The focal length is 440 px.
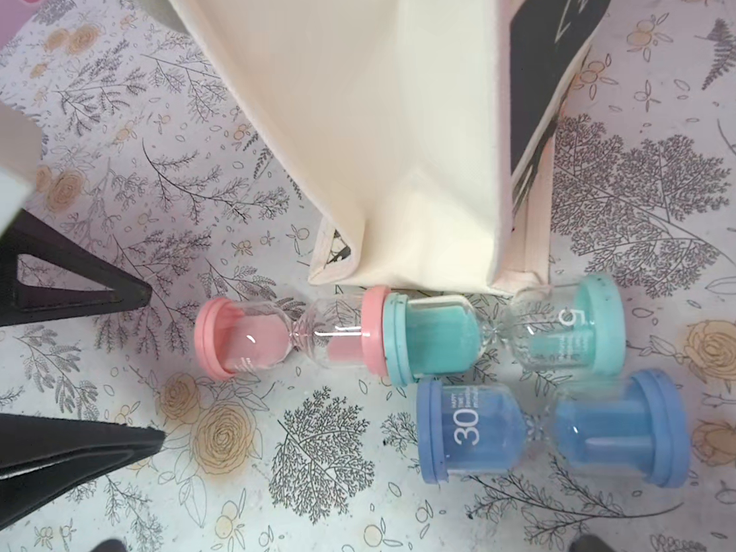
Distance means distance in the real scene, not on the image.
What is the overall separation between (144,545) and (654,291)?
0.975ft

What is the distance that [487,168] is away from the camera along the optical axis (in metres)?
0.17

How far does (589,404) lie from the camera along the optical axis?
17.9 centimetres

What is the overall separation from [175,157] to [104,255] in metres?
0.09

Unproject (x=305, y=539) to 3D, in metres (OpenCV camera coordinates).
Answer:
(-0.032, 0.125, 0.214)

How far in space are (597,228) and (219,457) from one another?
239mm

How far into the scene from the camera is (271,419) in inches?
9.63

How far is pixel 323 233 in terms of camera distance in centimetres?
28.8

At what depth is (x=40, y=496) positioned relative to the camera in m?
0.17

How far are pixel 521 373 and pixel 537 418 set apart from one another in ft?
0.07

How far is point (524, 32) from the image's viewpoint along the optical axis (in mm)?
140

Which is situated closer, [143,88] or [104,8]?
[143,88]

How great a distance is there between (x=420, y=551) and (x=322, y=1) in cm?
21.0

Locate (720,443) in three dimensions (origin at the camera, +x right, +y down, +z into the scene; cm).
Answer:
(15.1, 6.8, 19.4)

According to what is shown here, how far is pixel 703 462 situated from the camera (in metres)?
0.19

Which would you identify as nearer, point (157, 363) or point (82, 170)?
point (157, 363)

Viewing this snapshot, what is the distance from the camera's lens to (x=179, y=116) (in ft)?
1.22

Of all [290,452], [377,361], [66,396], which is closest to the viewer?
[377,361]

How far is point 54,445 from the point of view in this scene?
0.500 ft

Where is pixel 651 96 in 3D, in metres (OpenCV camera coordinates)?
(0.162, -0.094, 0.273)

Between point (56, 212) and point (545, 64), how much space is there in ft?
1.24

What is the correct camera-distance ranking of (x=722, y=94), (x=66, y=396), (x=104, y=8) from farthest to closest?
(x=104, y=8), (x=66, y=396), (x=722, y=94)

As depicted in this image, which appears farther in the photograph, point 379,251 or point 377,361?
point 379,251
